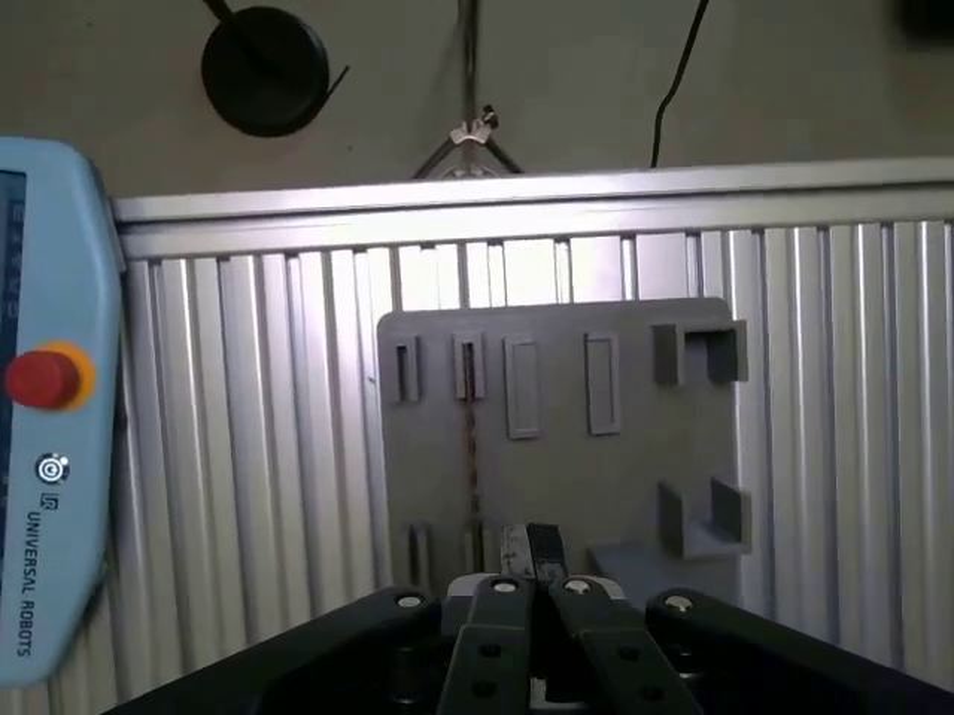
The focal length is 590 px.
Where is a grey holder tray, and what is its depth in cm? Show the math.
Location: (604, 398)
Edges: (385, 454), (733, 447)
Size in pixels = sqrt((733 - 385)^2 + (454 - 447)^2) = 348 px
Actual size ≈ 20.6 cm
Depth = focal length * actual size / size in pixels = 590 * 20.6 / 348 = 34.9 cm
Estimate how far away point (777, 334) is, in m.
0.354
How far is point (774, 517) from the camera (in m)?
0.358
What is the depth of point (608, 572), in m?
0.310
